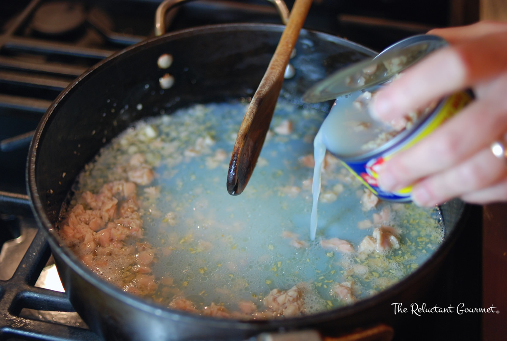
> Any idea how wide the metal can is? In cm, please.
8.0 centimeters
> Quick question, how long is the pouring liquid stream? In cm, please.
6.9 centimeters
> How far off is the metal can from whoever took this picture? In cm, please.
33.4 centimeters
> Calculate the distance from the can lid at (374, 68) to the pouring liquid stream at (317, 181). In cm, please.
9.2 centimeters
